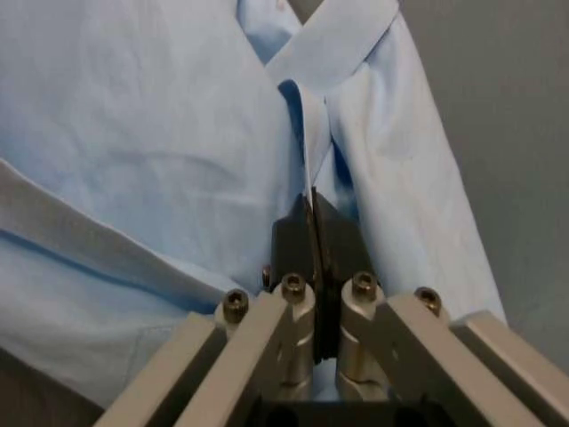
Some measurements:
The range from the camera to the spot at <522, 203> is 44 cm.
In this image, the depth of the spot at <508, 197> is roughly 44 cm.
The range from the camera to the spot at <512, 36> is 38 cm.
The spot at <555, 204> appears at a camera distance of 42 cm.
From where the picture was taken, the spot at <490, 82> is about 40 cm away.
The spot at <471, 85> lies at roughly 41 cm from the camera.
